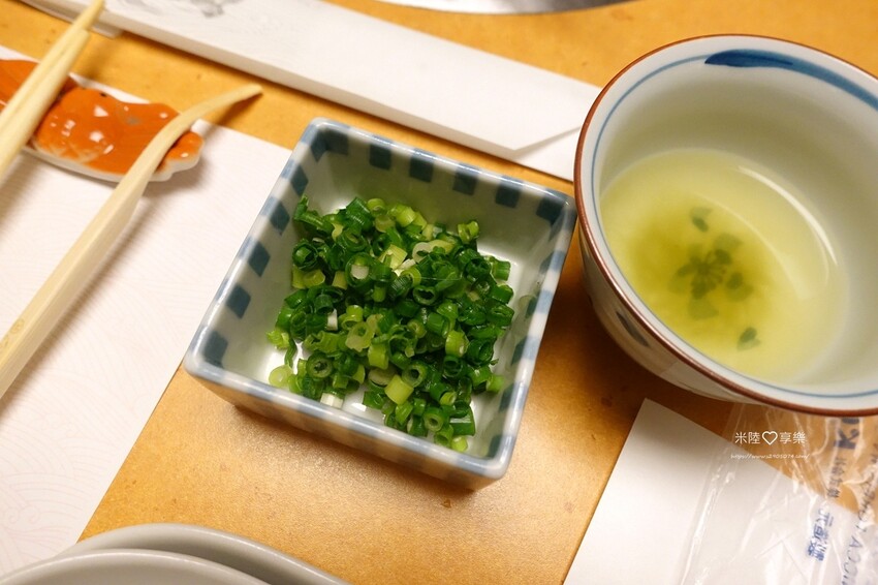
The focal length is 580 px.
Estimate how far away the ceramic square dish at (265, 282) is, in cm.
16.5
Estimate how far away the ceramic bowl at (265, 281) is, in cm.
16.5
